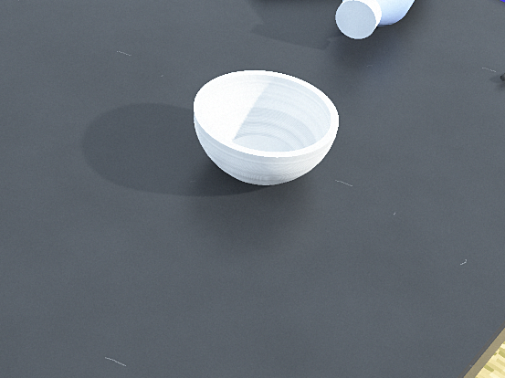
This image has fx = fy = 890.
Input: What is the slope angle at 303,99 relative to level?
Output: 80°
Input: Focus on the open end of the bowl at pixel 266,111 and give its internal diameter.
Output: 3.0 in
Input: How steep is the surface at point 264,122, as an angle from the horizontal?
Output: 50°
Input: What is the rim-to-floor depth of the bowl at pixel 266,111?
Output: 1.3 in
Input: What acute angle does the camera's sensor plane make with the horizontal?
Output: 50°
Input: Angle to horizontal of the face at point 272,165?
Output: 82°
